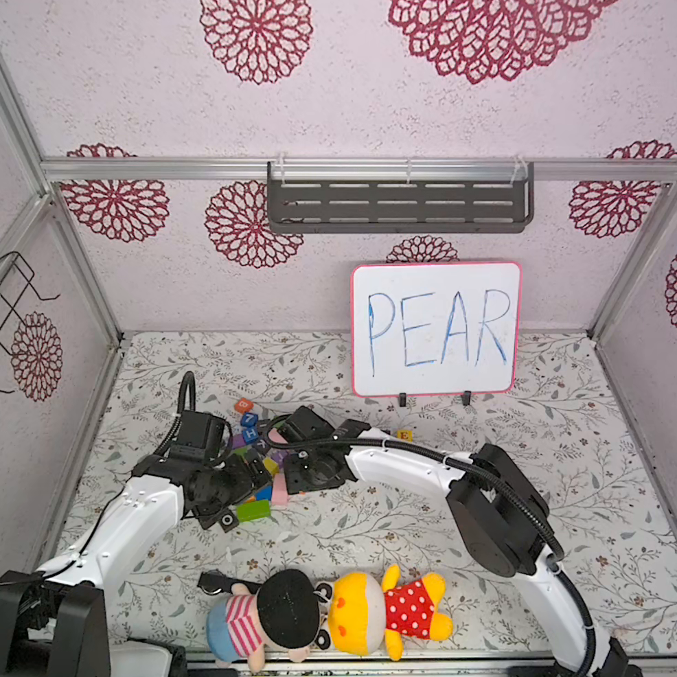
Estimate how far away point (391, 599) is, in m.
0.79
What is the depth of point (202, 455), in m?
0.69
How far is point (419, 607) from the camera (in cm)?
78.3
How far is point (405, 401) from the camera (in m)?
1.09
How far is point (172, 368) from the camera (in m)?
1.18
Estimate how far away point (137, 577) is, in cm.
87.0
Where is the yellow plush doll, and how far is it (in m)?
(364, 614), 0.763 m
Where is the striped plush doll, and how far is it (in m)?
(282, 615), 0.743 m
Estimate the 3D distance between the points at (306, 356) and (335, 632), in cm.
62.1
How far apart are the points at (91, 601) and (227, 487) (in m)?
0.34
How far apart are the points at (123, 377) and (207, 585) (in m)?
0.54
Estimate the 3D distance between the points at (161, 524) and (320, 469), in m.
0.24
